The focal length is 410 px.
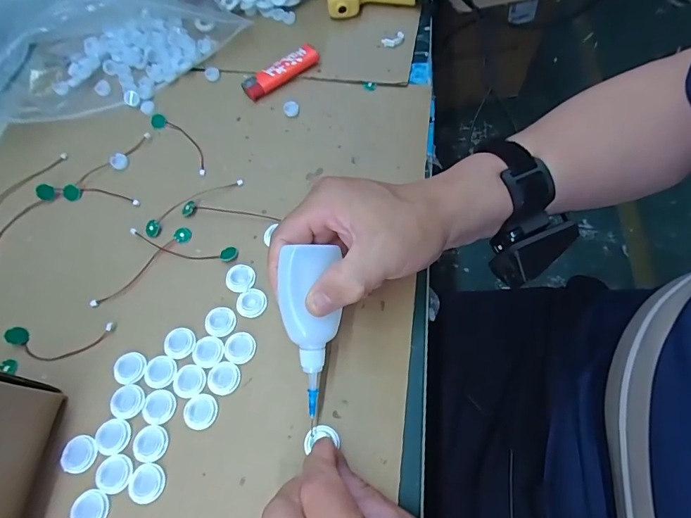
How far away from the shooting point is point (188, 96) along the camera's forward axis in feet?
1.369

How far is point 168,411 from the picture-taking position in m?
0.286

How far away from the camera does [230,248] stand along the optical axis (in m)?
0.339

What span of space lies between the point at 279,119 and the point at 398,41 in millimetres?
155

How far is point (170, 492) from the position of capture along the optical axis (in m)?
0.266

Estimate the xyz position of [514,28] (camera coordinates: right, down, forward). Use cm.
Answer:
(46.5, -63.6, 113.6)

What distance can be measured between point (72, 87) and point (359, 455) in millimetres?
442

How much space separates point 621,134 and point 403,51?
229 mm

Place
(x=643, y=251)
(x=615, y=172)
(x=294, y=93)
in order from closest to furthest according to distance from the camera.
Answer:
1. (x=615, y=172)
2. (x=294, y=93)
3. (x=643, y=251)

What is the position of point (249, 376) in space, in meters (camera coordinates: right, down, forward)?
(-0.069, 0.085, 0.296)

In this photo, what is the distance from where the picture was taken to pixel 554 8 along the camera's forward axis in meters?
1.172

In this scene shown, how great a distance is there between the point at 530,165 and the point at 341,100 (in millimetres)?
197

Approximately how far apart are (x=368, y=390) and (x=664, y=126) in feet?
0.948

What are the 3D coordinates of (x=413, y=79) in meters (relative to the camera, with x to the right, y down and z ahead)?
(0.068, -0.180, 0.412)

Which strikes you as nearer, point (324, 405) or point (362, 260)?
point (362, 260)

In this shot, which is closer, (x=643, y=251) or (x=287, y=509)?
(x=287, y=509)

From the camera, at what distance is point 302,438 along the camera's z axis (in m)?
0.275

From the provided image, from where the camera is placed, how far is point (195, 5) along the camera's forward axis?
0.445 metres

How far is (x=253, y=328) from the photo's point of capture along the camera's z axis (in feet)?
1.013

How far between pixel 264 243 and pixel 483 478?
0.313 m

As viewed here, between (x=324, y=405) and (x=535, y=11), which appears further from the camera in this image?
(x=535, y=11)

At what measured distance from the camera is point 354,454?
0.272 m

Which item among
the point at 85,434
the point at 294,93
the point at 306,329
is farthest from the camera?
the point at 294,93
